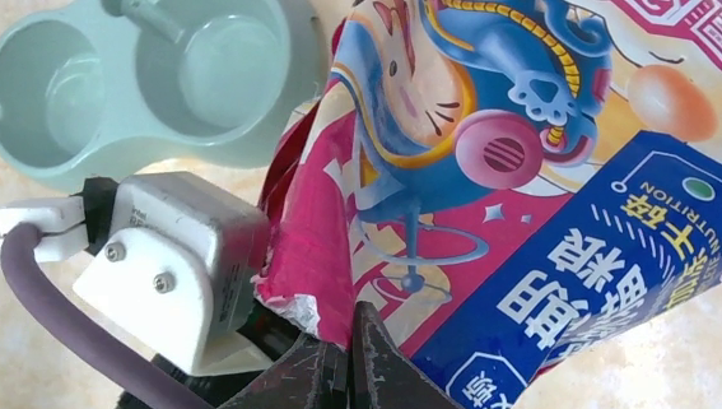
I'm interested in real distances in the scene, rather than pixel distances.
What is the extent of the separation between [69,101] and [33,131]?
0.137 feet

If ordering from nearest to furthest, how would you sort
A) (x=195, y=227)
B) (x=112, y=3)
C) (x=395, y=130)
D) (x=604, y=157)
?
1. (x=195, y=227)
2. (x=395, y=130)
3. (x=604, y=157)
4. (x=112, y=3)

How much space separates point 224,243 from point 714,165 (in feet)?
0.60

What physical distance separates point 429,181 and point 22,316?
0.50 m

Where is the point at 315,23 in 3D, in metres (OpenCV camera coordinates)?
(-0.036, -0.142, 0.442)

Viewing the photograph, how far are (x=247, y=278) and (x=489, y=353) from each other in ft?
0.25

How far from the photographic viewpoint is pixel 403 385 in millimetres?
87

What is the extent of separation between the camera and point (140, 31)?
436mm

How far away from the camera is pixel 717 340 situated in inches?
14.60

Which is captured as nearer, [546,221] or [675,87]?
[546,221]

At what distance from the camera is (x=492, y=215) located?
17.9 cm

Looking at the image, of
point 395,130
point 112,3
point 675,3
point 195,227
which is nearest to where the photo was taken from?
point 195,227

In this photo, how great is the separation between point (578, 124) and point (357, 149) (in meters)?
0.09

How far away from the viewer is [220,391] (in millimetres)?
194

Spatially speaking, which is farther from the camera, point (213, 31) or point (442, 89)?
point (213, 31)

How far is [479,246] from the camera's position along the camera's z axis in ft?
0.57

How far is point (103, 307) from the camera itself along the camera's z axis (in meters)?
0.16

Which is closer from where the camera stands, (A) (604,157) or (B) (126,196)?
(B) (126,196)

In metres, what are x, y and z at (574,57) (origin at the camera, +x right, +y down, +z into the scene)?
(0.079, -0.054, 0.206)

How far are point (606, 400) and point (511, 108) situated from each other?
291 millimetres

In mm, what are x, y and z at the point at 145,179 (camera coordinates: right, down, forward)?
(-63, -7, 162)

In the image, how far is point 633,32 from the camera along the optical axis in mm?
219

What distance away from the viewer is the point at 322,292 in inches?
4.89
